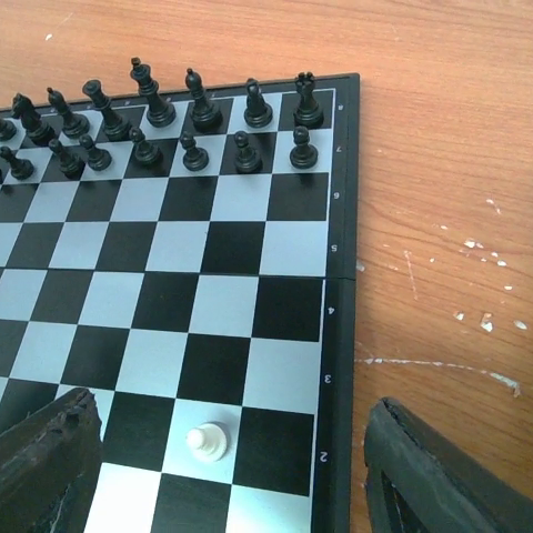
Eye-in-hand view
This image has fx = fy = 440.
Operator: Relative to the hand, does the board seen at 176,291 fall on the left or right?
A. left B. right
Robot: A. left
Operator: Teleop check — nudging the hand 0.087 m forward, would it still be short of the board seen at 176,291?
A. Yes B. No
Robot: A. Yes
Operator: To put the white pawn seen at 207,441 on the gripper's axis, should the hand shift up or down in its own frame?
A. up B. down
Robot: B. down
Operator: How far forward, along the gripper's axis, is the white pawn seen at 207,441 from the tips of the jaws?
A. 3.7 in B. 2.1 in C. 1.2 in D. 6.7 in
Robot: B. 2.1 in
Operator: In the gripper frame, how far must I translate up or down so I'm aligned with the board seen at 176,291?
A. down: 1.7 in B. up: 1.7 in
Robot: A. down: 1.7 in
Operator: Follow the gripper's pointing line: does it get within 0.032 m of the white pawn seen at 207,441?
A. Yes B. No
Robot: B. No
